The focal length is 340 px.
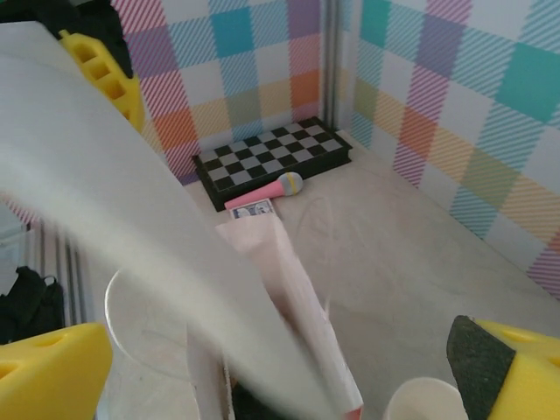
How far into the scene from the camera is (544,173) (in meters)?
0.508

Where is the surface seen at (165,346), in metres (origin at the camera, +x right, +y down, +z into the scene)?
(-0.179, 0.219, 0.556)

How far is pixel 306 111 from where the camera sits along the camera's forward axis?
3.114 feet

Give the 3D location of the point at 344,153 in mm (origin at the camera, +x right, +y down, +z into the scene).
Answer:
(167, -141, 840)

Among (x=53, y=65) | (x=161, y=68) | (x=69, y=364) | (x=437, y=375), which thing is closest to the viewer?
(x=69, y=364)

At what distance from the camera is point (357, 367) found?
0.511 meters

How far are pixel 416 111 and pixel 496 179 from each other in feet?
0.682

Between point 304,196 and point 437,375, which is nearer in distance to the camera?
point 437,375

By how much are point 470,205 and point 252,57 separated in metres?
0.558

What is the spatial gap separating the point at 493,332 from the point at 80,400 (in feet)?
0.321

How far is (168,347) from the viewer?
55.3cm

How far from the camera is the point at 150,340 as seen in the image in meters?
0.564

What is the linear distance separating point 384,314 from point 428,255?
0.519ft

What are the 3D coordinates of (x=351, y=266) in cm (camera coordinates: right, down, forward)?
(14.0, 10.3, 64.1)

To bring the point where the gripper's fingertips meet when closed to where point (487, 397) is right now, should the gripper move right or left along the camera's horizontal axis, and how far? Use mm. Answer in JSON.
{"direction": "right", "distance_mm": 47}

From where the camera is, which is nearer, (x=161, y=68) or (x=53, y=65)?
(x=53, y=65)

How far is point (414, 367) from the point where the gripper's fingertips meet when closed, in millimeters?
500

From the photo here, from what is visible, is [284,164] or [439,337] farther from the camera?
[284,164]

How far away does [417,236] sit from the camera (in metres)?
0.678

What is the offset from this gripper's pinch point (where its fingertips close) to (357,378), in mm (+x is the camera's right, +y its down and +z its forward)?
(118, 210, 408)

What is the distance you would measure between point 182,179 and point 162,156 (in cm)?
8.6

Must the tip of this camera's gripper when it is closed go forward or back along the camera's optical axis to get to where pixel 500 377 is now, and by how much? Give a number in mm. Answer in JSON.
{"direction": "back", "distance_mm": 20}

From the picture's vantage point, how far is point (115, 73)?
194mm

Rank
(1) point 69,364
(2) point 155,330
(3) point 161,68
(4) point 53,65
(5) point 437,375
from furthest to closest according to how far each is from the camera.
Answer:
(3) point 161,68 → (2) point 155,330 → (5) point 437,375 → (4) point 53,65 → (1) point 69,364

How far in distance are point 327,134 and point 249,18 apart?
12.74 inches

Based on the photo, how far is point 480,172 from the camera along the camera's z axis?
609 millimetres

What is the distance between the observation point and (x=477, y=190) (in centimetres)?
62.9
